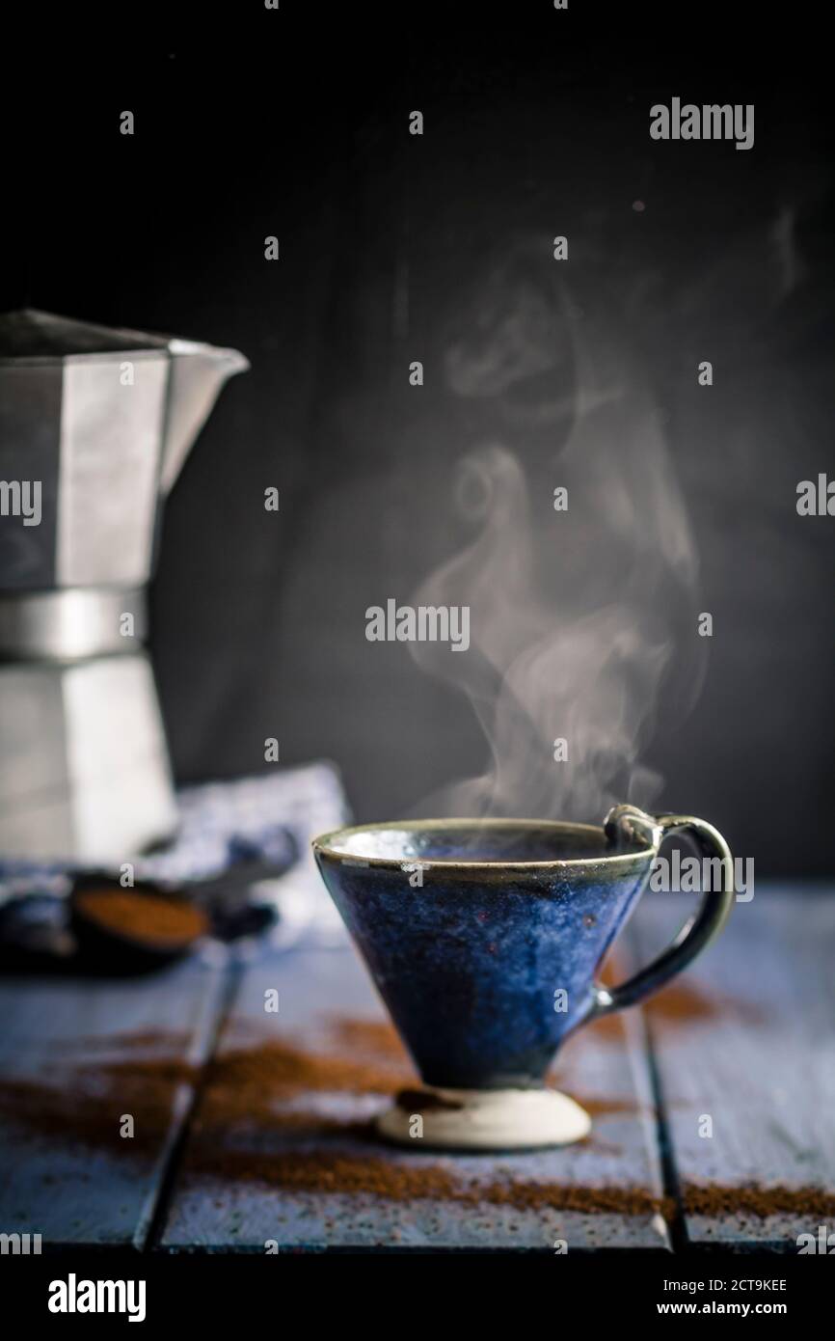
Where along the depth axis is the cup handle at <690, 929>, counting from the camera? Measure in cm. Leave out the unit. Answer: 59.5
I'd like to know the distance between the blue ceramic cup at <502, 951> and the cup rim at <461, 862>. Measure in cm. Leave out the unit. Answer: 2.7
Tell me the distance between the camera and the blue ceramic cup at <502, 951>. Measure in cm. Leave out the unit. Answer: 56.6
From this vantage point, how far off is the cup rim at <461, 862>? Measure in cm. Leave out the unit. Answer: 55.4
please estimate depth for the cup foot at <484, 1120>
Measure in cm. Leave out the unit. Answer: 58.8
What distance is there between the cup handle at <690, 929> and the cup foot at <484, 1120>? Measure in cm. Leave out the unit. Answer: 7.1
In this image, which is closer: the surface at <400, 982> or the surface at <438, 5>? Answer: surface at <400, 982>
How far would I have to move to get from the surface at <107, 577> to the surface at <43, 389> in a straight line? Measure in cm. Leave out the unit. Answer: 11.0
